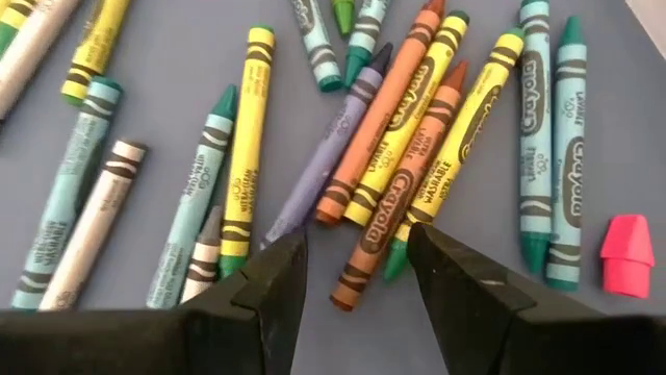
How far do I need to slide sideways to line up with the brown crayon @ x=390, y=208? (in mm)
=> Right: 8 millimetres.
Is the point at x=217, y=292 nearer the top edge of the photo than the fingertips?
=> No.
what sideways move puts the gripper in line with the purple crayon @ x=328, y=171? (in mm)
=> Left: 12 millimetres.
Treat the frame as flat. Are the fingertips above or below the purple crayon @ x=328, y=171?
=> Below.
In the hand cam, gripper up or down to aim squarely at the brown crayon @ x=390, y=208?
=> Up.
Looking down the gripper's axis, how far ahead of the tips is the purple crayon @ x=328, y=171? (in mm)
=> 11 millimetres.
